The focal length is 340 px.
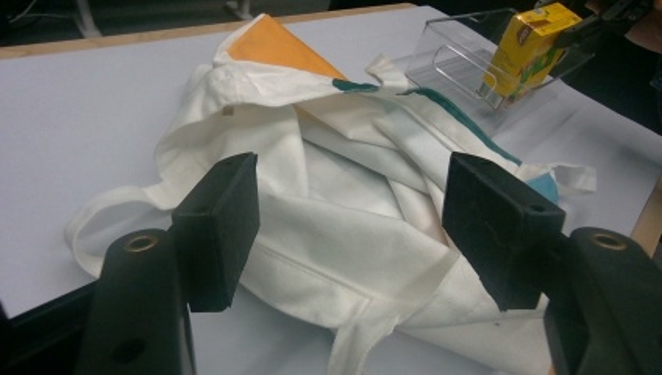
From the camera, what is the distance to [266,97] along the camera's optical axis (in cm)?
23.5

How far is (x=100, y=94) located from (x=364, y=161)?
0.26m

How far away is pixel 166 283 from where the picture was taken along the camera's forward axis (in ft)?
0.20

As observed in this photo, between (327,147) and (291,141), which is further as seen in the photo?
(327,147)

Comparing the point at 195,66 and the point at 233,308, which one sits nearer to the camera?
the point at 233,308

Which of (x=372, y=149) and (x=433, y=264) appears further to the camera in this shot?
(x=372, y=149)

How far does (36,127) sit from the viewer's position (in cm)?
27.4

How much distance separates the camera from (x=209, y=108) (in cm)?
22.7

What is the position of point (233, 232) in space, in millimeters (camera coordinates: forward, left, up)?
(84, 24, -11)

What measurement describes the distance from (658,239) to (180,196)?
50.5cm

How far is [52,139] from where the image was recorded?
26.9 centimetres

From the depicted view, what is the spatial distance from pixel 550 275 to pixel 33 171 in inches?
12.59

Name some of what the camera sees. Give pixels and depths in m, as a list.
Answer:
- tote [328, 211]: 0.188 m

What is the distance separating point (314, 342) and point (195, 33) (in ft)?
1.35

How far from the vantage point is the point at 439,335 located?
0.650 ft

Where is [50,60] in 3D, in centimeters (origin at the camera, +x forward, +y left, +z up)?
(33.1, 27.5, 12.5)

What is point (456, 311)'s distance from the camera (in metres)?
0.16

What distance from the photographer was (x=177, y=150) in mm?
251
